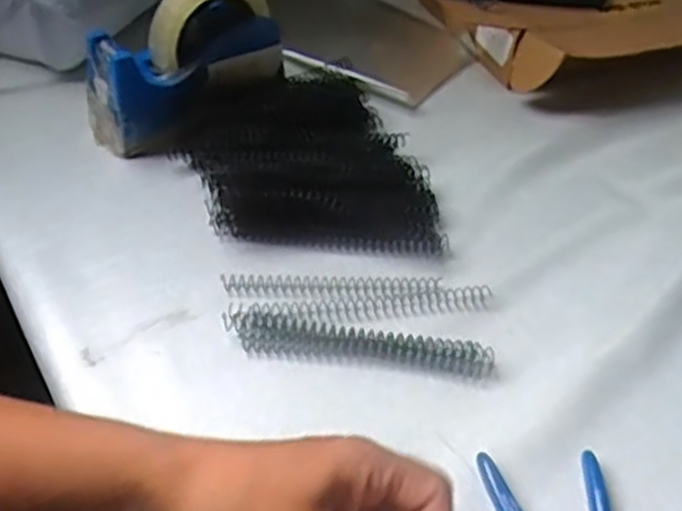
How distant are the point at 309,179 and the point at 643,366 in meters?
0.262

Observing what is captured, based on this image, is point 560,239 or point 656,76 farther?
point 656,76

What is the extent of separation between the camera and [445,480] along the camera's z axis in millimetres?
336

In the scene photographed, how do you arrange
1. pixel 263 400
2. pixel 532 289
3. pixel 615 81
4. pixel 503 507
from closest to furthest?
pixel 503 507 < pixel 263 400 < pixel 532 289 < pixel 615 81

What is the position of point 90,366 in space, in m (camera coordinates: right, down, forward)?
(-0.153, 0.067, 0.469)

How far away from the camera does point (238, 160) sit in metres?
0.557

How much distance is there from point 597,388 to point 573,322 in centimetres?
5.7

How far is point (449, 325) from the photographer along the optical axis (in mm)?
522

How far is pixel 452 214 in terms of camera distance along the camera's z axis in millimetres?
591

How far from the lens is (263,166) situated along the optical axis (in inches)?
21.60

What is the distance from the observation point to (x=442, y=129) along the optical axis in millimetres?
667

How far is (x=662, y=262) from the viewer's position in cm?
57.8

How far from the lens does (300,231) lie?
55.1cm

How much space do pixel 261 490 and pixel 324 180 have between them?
284mm

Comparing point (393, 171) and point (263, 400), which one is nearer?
point (263, 400)

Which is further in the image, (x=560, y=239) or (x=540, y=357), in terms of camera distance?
(x=560, y=239)

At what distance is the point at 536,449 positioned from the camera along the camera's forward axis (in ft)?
1.491

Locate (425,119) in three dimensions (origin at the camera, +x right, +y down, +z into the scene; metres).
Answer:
(0.076, -0.123, 0.675)

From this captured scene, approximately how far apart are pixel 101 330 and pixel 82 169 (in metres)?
0.163

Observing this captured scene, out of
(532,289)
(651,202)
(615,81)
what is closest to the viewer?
(532,289)

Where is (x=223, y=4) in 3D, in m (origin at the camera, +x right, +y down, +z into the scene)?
(-0.094, -0.201, 0.596)

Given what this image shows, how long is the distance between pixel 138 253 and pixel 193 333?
0.083 meters

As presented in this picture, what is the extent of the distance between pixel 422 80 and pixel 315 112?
13.9 cm
